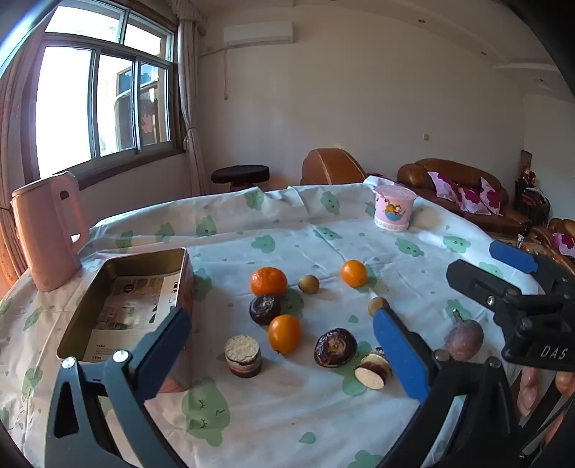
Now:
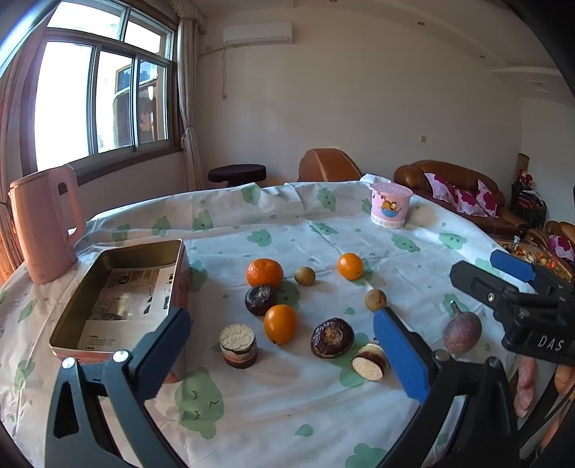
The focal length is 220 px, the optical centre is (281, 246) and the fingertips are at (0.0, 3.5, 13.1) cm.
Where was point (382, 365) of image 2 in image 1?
[384, 375]
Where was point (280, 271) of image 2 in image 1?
[284, 280]
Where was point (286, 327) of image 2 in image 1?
[290, 336]
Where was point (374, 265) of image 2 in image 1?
[378, 271]
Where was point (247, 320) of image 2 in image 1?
[252, 330]
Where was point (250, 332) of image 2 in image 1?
[255, 343]
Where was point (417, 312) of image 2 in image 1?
[420, 319]
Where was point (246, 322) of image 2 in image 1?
[250, 333]
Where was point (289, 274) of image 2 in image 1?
[293, 282]
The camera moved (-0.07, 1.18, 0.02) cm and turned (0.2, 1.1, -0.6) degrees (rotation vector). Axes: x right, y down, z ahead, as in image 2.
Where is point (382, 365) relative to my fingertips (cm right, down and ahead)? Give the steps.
Same point in image 1: (384, 375)
Lens distortion: too large to triangulate
Depth by eye: about 14.7 cm
Right of the camera: about 8.3 cm
Down from the camera: about 9.8 cm
Offset = (right, down, depth) - fingertips = (8.3, 9.8, 14.7) - (0.0, 3.5, 13.1) = (8.3, 6.3, 1.6) cm
Would closing now pinch that exact spot? no
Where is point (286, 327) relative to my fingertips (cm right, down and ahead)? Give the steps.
Same point in image 1: (290, 336)
Lens distortion: too large to triangulate
Depth by eye: about 19.8 cm
Right of the camera: about 0.5 cm
Down from the camera: about 7.6 cm
Offset = (right, down, depth) - fingertips = (0.5, 7.6, 19.8) - (0.0, 3.5, 13.1) = (0.5, 4.1, 6.7) cm
Would closing now pinch that exact spot? no
